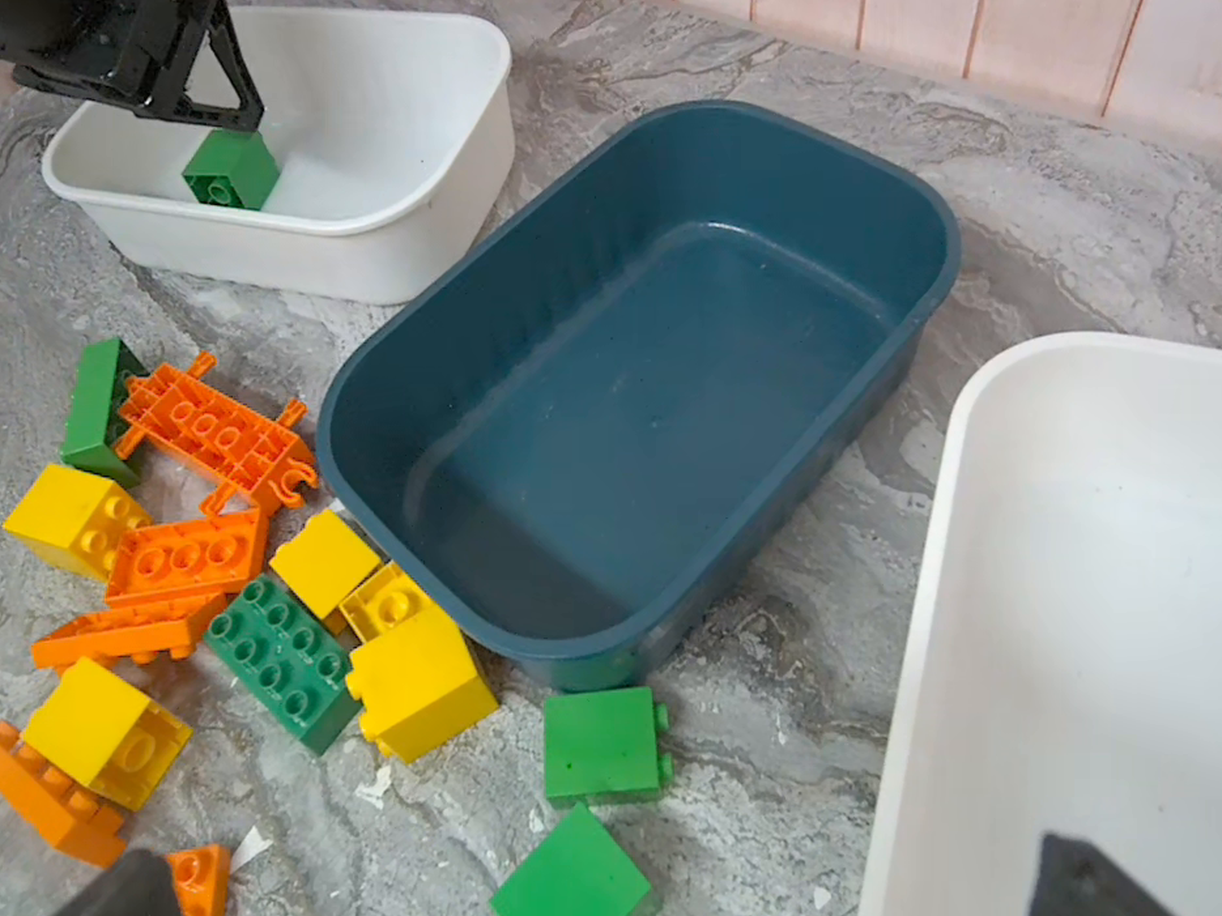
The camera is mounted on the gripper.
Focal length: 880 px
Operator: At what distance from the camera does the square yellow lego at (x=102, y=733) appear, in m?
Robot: About 0.311 m.
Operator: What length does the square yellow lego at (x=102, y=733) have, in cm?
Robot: About 4.8 cm.
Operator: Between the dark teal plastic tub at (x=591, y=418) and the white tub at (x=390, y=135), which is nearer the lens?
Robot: The dark teal plastic tub.
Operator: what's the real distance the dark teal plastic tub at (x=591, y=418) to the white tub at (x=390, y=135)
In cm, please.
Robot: About 25.0 cm.
